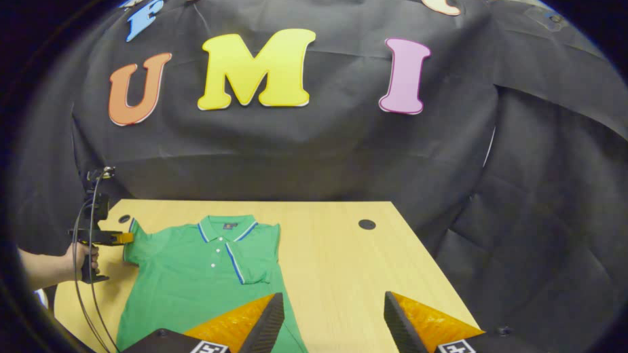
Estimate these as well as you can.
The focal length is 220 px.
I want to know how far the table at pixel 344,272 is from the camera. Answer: 0.435 m
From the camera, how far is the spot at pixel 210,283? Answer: 0.376 m
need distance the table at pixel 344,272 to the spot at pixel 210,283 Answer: 0.303 m
